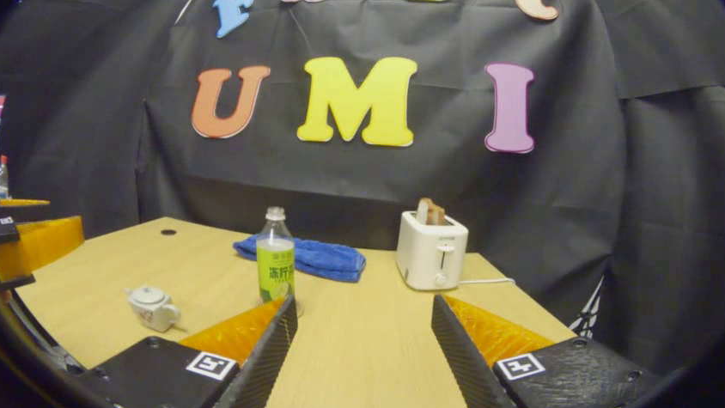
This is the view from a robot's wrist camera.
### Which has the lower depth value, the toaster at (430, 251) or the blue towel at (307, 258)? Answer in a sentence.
That would be the toaster.

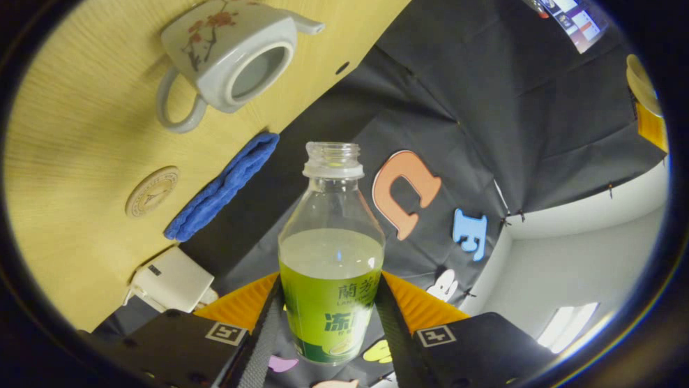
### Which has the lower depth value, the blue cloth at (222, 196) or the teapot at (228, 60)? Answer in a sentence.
That would be the teapot.

